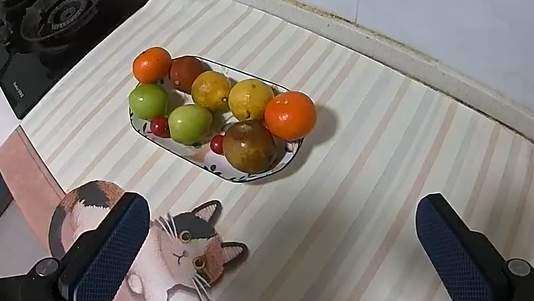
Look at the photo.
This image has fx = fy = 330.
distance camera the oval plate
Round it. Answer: 0.42 meters.
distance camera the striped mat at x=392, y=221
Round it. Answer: 0.38 meters.
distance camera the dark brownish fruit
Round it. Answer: 0.39 meters.
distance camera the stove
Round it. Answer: 0.61 meters.
